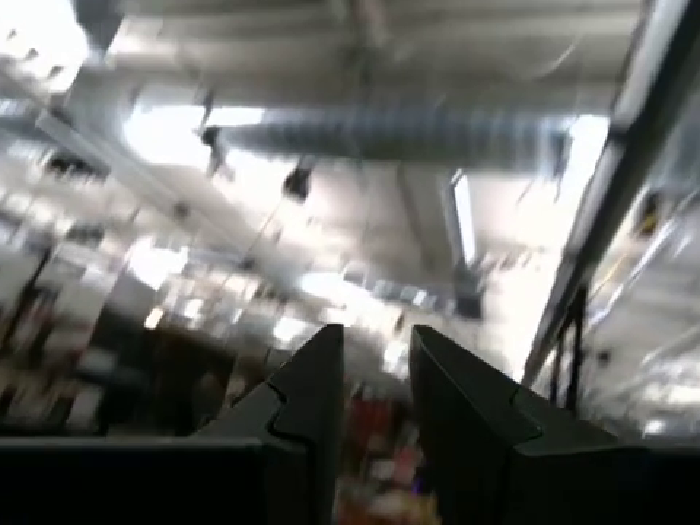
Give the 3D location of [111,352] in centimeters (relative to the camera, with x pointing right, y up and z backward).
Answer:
(-210.5, -79.1, -410.1)

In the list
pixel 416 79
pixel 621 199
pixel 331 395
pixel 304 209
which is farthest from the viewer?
pixel 304 209

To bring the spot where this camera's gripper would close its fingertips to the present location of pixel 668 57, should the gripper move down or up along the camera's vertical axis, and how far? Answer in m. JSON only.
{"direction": "up", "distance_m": 0.645}

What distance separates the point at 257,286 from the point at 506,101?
378.9 cm

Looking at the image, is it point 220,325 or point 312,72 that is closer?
point 312,72

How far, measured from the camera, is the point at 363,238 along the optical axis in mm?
4343

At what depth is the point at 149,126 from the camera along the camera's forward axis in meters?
3.370

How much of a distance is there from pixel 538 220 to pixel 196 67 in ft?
8.546

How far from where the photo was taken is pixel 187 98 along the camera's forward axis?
319.2cm

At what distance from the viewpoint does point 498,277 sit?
419.2 cm

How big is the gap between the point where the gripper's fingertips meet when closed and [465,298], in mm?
4726

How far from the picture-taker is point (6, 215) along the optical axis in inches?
162.85

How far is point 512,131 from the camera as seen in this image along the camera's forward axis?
2394mm

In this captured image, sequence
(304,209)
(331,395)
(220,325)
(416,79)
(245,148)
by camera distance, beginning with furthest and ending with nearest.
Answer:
(220,325) > (304,209) > (245,148) > (416,79) > (331,395)

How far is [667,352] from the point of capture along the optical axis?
4.298m

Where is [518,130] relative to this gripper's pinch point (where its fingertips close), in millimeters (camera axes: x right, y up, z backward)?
(834, 681, -2267)

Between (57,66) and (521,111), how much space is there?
9.463 feet

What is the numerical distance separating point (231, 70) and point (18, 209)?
268.5 cm

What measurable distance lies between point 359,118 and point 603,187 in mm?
1329

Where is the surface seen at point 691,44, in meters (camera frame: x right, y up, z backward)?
(0.996, 0.635, -1.383)

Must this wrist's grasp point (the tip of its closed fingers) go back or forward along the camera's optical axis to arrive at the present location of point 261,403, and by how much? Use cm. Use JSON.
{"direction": "back", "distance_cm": 4.1}

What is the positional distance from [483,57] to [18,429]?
3742mm

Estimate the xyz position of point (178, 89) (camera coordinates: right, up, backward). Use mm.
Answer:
(-1186, 1196, -3239)

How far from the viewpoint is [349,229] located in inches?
169.07

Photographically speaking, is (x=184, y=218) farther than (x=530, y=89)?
Yes

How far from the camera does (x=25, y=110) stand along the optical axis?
3.258 m

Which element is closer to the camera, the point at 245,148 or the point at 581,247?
the point at 581,247
